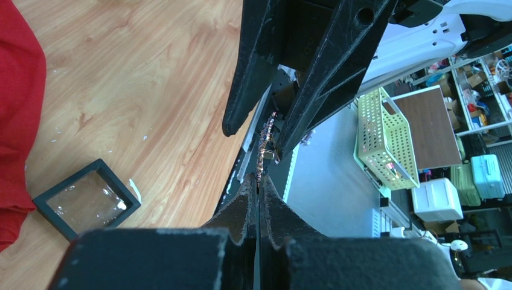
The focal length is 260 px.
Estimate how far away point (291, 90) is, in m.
0.53
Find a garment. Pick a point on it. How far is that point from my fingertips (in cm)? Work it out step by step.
Where the fingertips would meet: pixel (258, 178), depth ~ 14.9 cm
Garment: pixel (22, 55), depth ~ 26.1 cm
Forward = object depth - fingertip depth = 26.1 - 14.9 = 11.2 cm
Right of the fingertips ~ -24.0 cm
Down from the fingertips ~ -11.0 cm
Straight-line distance = sqrt(forward**2 + right**2 + down**2) = sqrt(11.2**2 + (-24.0)**2 + (-11.0)**2) = 28.7 cm
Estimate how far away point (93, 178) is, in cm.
28.6
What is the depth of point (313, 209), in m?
0.55
